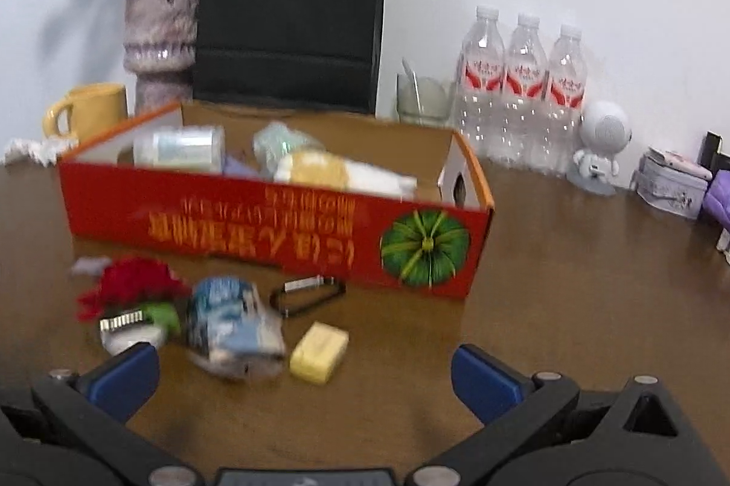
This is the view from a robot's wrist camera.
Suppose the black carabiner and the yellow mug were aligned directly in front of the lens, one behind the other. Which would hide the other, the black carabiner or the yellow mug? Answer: the black carabiner
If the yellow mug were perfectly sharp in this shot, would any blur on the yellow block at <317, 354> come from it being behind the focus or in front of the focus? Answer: in front of the focus
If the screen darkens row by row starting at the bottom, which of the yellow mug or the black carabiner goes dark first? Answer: the black carabiner
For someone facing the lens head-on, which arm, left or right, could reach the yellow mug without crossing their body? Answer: right
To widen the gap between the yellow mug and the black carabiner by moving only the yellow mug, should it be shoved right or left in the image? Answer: left
